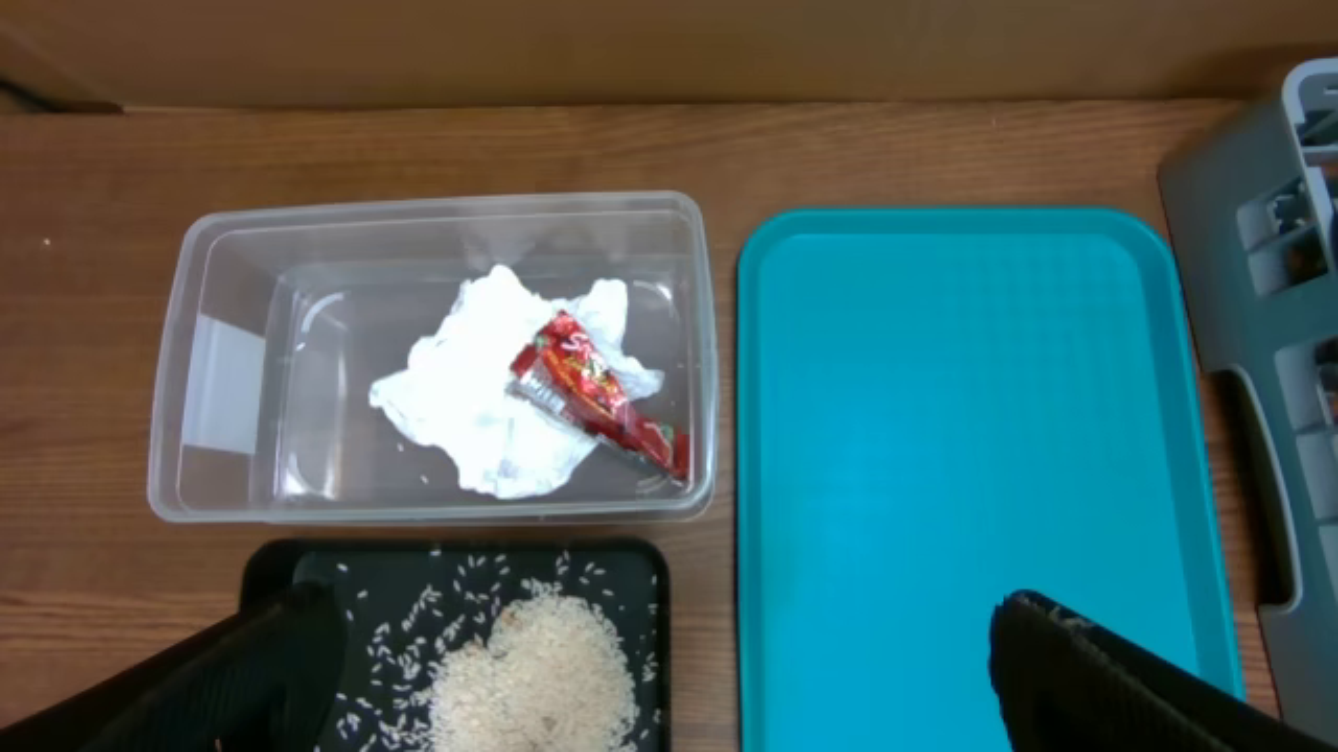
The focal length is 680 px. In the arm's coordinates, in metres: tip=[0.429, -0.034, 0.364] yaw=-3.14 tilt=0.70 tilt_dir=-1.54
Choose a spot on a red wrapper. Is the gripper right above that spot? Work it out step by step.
Red wrapper: at (569, 385)
Going straight down, the gripper lands at: (677, 560)
Error right in the picture ≈ -0.069 m
Error up in the picture ≈ 0.106 m
Picture right, in the arm's axes = (cos(yaw), sin(yaw)) = (cos(-3.14), sin(-3.14)) = (-1.000, -0.002)
Picture up, in the arm's axes = (-sin(yaw), cos(yaw)) = (0.002, -1.000)
Move = error right · picture right + error up · picture up = -0.069 · (-1.000, -0.002) + 0.106 · (0.002, -1.000) = (0.069, -0.106) m
New position = tip + move = (0.429, -0.034) + (0.069, -0.106) = (0.498, -0.140) m
Distance to move = √(0.069² + (-0.106)²) = 0.126 m
Lined up (within 0.02 m)? 0.126 ≥ 0.02, so no
